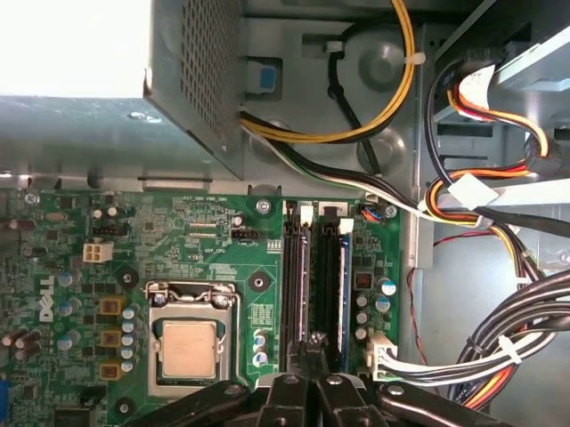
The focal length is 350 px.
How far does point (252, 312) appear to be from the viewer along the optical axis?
20.0 centimetres

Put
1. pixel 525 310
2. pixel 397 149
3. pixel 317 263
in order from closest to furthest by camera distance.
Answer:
1. pixel 525 310
2. pixel 317 263
3. pixel 397 149

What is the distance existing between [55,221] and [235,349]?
0.126 meters

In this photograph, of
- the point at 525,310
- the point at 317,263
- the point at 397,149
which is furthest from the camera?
the point at 397,149

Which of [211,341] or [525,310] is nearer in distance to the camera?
[525,310]

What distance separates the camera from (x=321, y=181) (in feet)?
0.682

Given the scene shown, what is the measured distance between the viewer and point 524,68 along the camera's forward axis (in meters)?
0.128

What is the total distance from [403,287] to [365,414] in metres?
0.133

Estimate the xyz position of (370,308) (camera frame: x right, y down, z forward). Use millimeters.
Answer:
(48, 50, 195)

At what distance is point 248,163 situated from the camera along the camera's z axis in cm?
20.9

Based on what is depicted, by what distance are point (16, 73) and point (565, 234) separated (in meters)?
0.177

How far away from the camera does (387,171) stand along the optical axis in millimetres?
211

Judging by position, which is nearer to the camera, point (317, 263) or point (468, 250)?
point (317, 263)

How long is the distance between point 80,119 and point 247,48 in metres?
0.155

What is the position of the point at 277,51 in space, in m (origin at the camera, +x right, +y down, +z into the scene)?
(-0.004, -0.100, 0.211)

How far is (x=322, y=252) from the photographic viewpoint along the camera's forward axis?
0.623 ft

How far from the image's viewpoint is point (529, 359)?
0.225m

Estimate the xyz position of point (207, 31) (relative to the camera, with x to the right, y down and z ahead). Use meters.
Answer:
(-0.023, -0.055, 0.103)

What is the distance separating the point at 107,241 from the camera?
20.1 cm

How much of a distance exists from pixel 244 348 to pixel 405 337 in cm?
9.5

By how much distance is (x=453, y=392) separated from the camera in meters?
0.162

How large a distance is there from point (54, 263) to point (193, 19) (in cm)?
17.3

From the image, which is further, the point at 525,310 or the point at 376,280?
the point at 376,280
